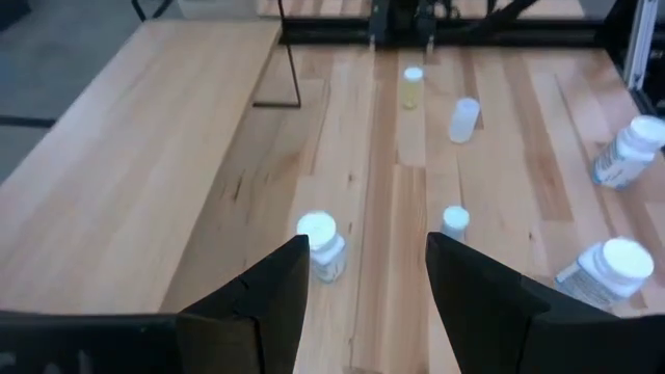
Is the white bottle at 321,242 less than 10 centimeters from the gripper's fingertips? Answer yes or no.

no

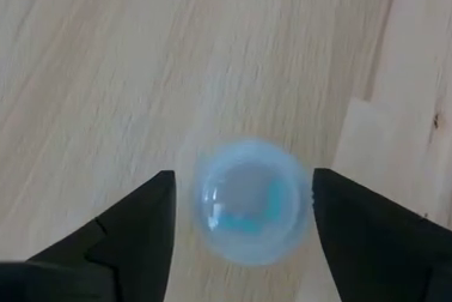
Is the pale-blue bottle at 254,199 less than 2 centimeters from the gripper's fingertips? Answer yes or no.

no

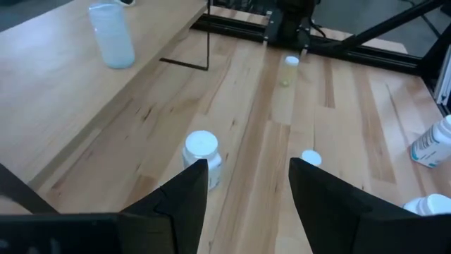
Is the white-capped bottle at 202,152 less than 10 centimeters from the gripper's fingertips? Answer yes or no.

no

